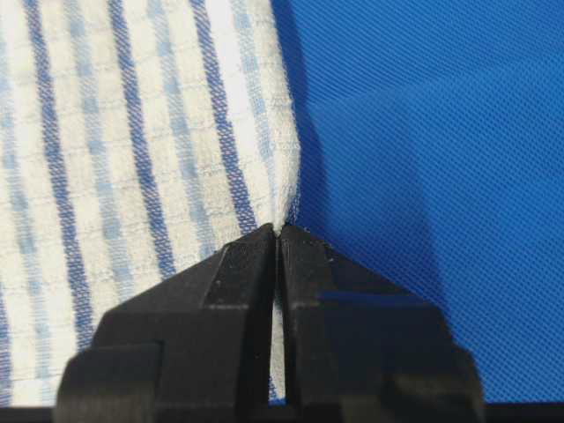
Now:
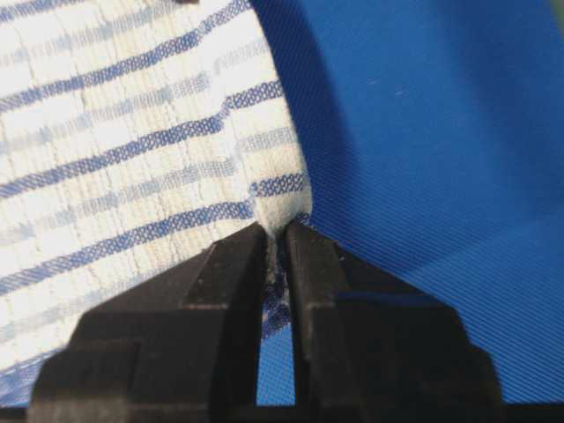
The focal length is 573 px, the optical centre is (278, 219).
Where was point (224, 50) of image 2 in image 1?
out of view
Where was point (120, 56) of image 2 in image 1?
out of view
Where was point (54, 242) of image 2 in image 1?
out of view
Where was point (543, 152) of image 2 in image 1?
out of view
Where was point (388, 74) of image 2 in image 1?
out of view
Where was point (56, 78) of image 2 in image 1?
out of view
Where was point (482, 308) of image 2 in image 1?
out of view
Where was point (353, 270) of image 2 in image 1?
on the gripper
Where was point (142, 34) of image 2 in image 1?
out of view
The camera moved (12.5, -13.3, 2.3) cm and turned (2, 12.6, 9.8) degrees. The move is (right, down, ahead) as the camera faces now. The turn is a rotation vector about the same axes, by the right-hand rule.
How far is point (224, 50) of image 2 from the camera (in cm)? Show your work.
In image 1: out of view, so can't triangulate
Depth: about 18.3 cm
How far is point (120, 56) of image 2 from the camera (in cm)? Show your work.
In image 1: out of view, so can't triangulate
Depth: about 18.8 cm
